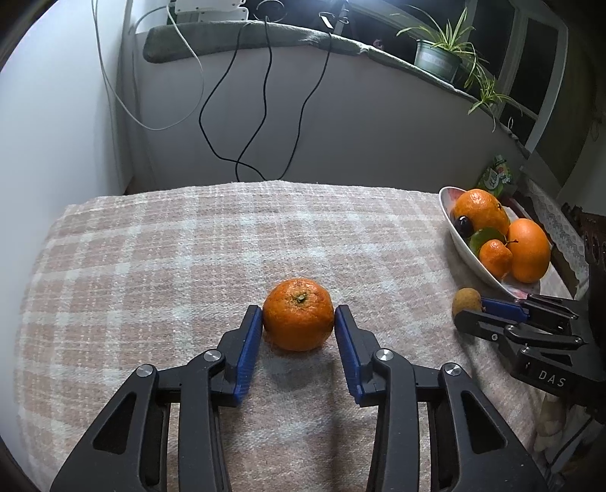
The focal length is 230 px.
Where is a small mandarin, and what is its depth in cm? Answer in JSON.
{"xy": [300, 326], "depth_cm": 10.7}
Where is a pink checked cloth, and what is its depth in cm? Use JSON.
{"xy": [171, 265], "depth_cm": 14.3}
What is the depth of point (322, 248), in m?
0.180
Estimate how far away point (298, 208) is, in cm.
20.7
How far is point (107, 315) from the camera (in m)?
0.107
